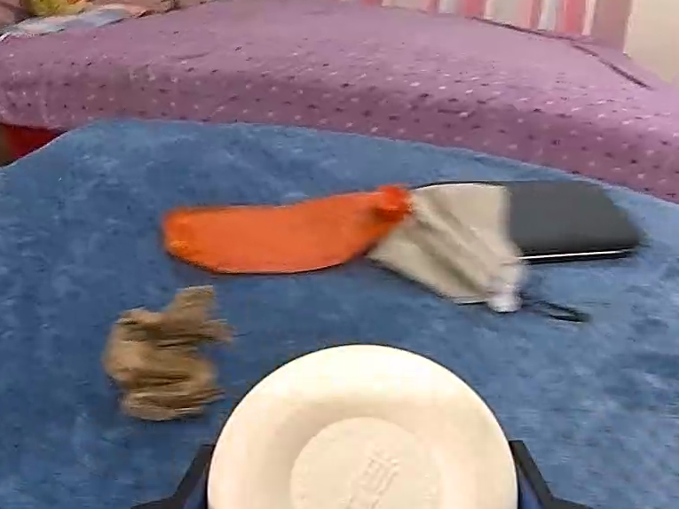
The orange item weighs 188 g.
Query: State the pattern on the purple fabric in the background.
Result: dots
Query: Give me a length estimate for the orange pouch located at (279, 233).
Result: 138 mm
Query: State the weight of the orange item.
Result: The orange item weighs 188 g.
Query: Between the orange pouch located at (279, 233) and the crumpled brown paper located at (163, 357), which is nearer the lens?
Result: the crumpled brown paper
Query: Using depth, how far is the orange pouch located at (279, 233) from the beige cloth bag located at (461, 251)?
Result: 108 mm
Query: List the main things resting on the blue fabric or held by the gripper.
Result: orange item, beige cloth bag, dark case, crumpled brown paper, round cream object
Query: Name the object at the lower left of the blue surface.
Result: crumpled brown paper
